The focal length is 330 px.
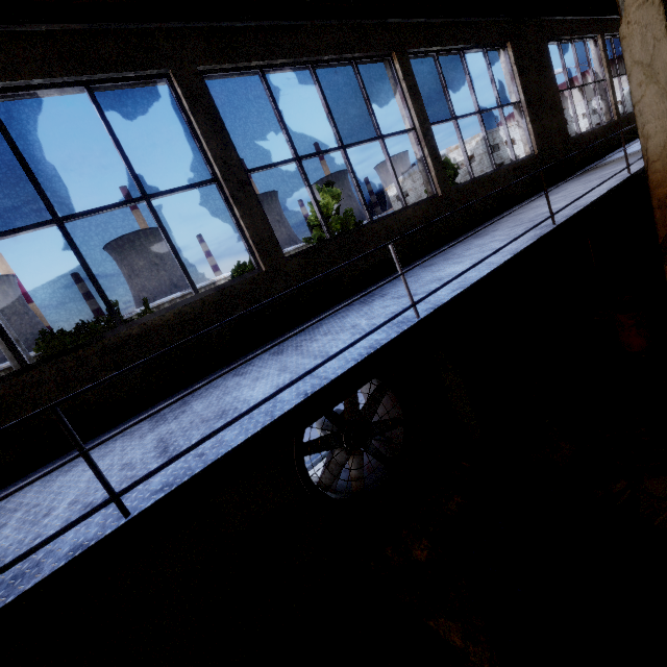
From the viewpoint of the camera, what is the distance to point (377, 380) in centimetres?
566

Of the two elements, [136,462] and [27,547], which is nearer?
[27,547]

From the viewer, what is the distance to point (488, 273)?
322 centimetres

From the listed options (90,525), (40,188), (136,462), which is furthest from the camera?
(40,188)

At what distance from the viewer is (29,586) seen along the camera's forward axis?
4.81ft

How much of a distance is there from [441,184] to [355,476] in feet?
18.6

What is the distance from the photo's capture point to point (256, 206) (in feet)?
15.1

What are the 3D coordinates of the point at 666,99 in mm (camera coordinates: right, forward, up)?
(4715, 4723, 3313)

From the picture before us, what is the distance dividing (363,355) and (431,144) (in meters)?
5.81

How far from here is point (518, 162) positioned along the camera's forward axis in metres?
8.05

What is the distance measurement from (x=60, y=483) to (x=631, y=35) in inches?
338

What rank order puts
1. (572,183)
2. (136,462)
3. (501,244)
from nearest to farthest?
(136,462) < (501,244) < (572,183)

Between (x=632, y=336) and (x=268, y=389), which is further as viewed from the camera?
(x=632, y=336)

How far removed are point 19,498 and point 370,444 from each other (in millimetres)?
4195

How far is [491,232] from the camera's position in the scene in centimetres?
554

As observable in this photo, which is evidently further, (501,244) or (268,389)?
(501,244)

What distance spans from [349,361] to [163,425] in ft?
5.91

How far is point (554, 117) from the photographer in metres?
9.02

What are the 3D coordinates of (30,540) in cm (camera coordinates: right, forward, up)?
(-172, 189, -118)

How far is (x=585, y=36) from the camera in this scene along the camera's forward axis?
33.6 feet

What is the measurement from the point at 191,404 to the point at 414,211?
16.7 ft

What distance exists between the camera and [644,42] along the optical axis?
15.2 feet

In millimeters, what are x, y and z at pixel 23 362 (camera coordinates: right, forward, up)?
(-3143, 3381, -291)
